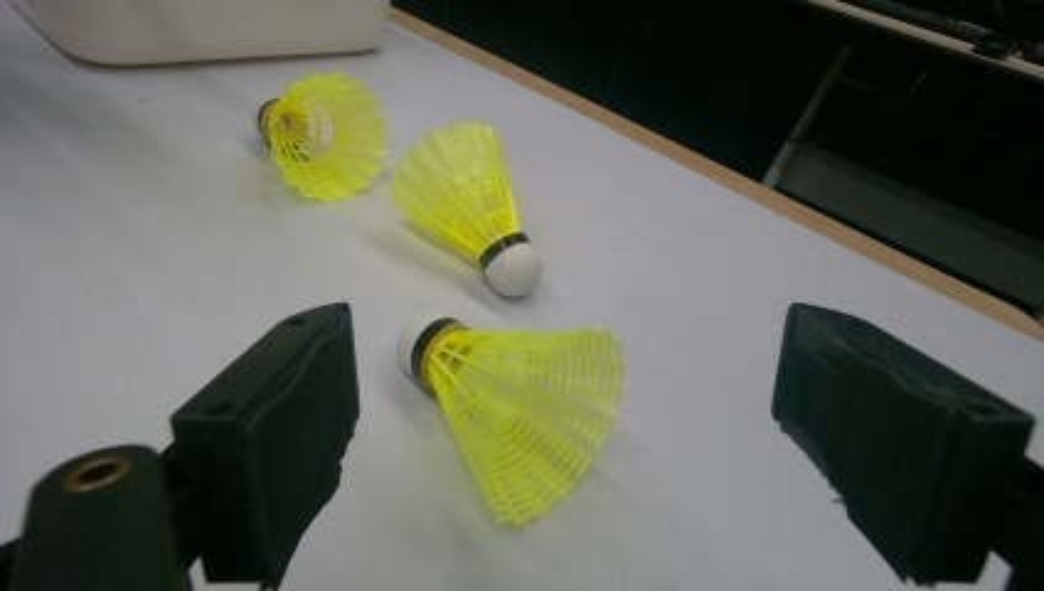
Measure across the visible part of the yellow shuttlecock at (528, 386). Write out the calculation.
True size ≈ 5.7 cm
Edges: (455, 431), (612, 335)
Apparent size = √((612 − 455)² + (431 − 335)²) = 184 px
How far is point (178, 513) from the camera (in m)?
0.059
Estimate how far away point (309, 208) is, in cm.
27.6
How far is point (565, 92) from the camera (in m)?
0.580
